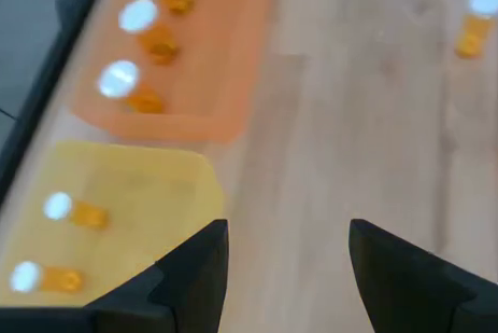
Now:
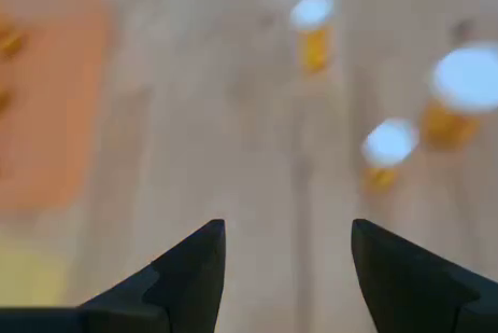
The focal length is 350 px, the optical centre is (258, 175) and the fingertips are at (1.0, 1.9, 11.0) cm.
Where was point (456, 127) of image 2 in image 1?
out of view
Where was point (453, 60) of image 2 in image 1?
out of view
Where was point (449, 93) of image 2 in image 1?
out of view
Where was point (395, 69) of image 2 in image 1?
out of view
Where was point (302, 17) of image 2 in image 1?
[479, 9]
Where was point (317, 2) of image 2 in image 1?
out of view
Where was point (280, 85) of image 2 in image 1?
[432, 67]
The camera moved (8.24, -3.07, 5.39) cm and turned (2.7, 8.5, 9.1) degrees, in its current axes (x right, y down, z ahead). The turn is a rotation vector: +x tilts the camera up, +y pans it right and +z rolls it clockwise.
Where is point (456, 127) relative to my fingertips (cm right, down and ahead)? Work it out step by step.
In image 1: out of view, so can't triangulate
Depth by eye ≈ 23.7 cm
Right of the camera = (x − centre x) × depth / focal length = (456 − 258) × 23.7 / 350 = 13.4 cm
Down from the camera = (y − centre y) × depth / focal length = (127 − 175) × 23.7 / 350 = -3.3 cm
Offset = (right, down, depth) − fingertips = (13.4, -3.3, 23.7) − (1.0, 1.9, 11.0) = (12.4, -5.2, 12.7) cm
Would closing now pinch that exact spot? no
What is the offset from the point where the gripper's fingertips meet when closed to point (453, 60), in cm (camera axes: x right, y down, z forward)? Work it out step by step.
In image 1: out of view, so can't triangulate
Depth by eye ≈ 21.8 cm
Right of the camera ≈ 12.3 cm
Down from the camera ≈ -7.2 cm
Offset = (right, down, depth) − fingertips = (12.3, -7.2, 21.8) − (1.0, 1.9, 11.0) = (11.3, -9.1, 10.8) cm
Would closing now pinch that exact spot? no
